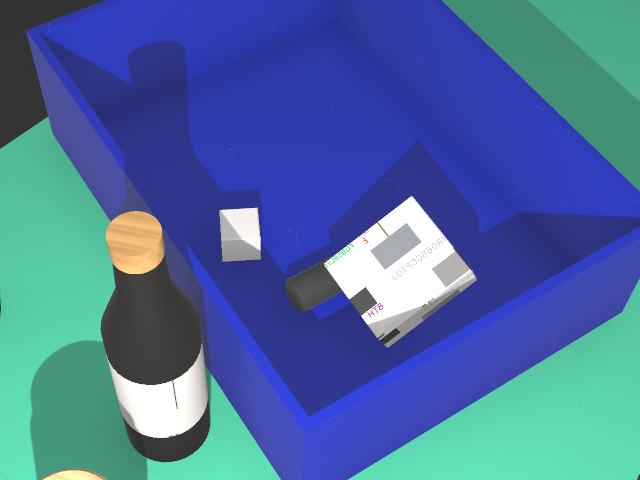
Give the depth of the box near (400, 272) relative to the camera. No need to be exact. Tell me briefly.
Around 743 millimetres.
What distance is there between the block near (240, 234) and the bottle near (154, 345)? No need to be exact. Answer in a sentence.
My estimate is 210 millimetres.
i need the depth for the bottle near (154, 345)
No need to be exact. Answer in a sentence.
That's 603 millimetres.
